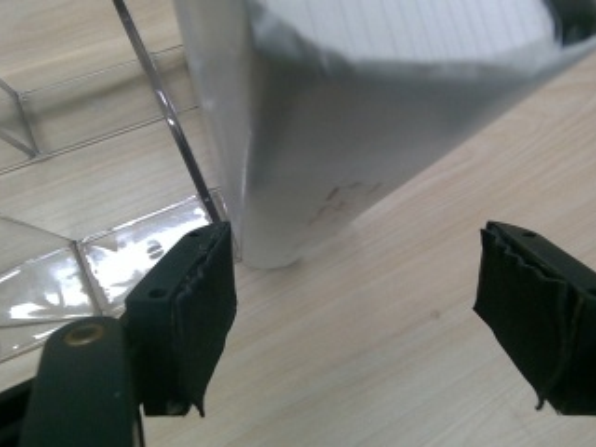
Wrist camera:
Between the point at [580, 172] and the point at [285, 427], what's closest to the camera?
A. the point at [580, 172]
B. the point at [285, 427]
B.

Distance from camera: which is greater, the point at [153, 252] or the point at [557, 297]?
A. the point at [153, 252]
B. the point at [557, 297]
A.

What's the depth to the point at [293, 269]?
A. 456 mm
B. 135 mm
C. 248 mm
C.

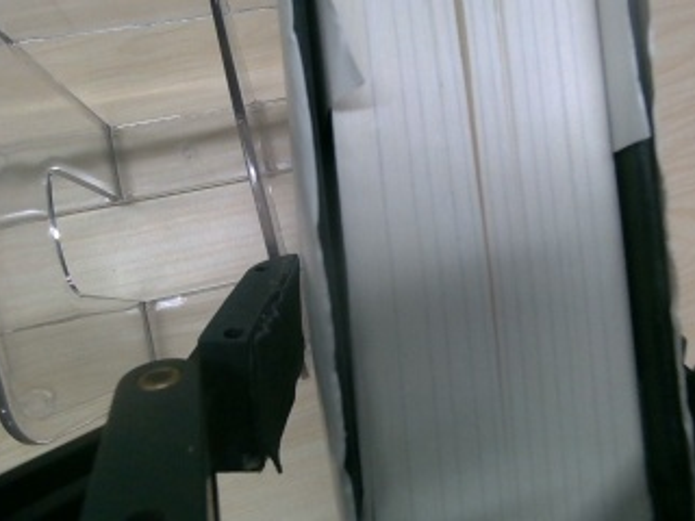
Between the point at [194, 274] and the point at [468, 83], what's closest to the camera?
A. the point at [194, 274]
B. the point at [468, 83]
B.

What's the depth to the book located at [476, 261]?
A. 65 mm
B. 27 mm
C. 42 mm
A.

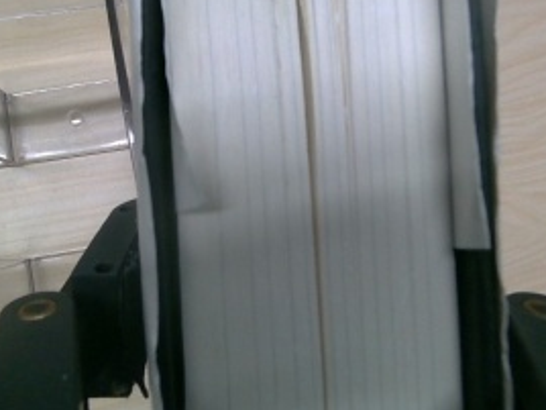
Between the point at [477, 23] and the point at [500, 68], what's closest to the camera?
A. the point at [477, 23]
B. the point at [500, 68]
A.

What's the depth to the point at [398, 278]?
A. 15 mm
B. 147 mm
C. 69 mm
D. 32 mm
C.

